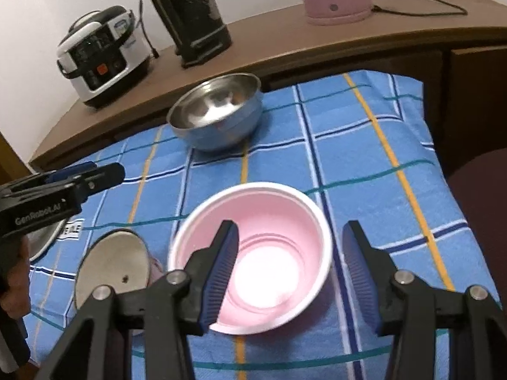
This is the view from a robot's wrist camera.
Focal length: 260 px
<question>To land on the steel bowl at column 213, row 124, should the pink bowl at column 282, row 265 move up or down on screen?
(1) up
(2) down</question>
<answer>(1) up</answer>
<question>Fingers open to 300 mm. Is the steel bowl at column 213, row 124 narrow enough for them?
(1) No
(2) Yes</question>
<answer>(2) Yes</answer>
